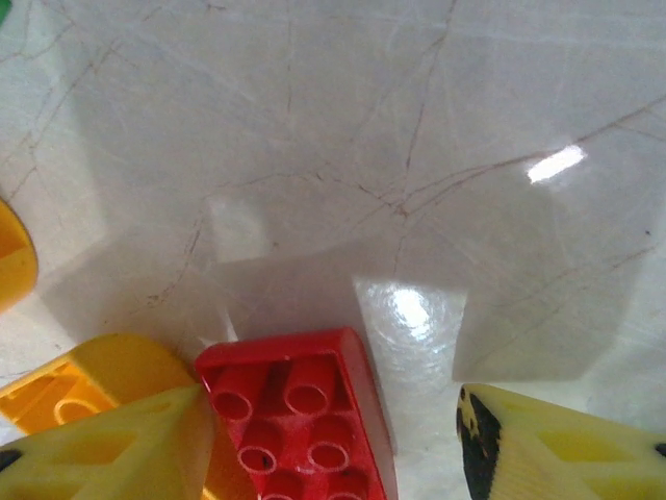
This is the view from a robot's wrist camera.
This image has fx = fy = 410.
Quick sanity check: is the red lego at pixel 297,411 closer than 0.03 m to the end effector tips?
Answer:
Yes
